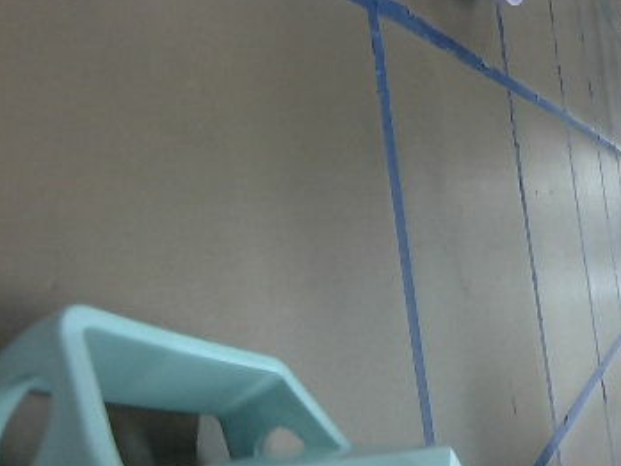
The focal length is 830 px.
Please determine how far apart point 426,38 and point 171,137 are.
A: 127 cm
B: 22 cm
C: 40 cm
D: 71 cm
B: 22 cm
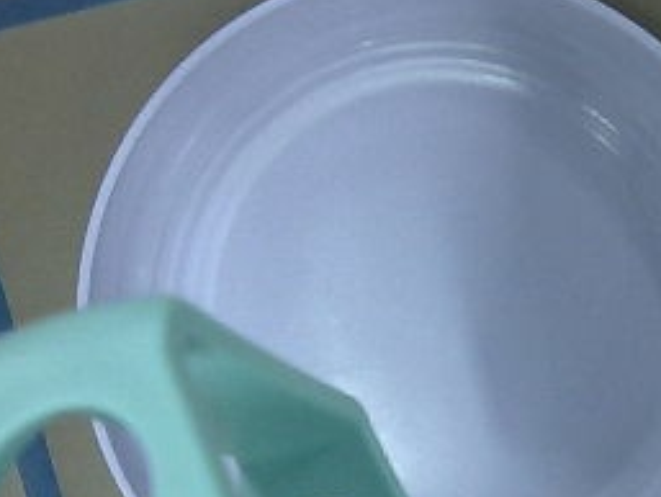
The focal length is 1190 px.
Please determine how far apart point 657,124 and point 356,338 are.
A: 23 cm
B: 108 cm
C: 11 cm
D: 50 cm
C: 11 cm
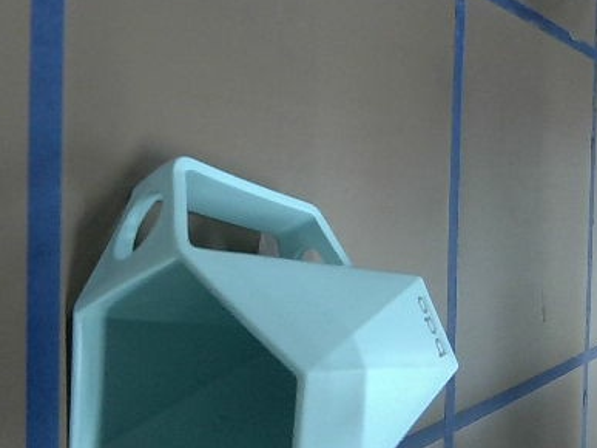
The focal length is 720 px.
Please determine how far apart point 511,303 and point 210,67 are.
A: 28 cm
B: 20 cm
A: 28 cm
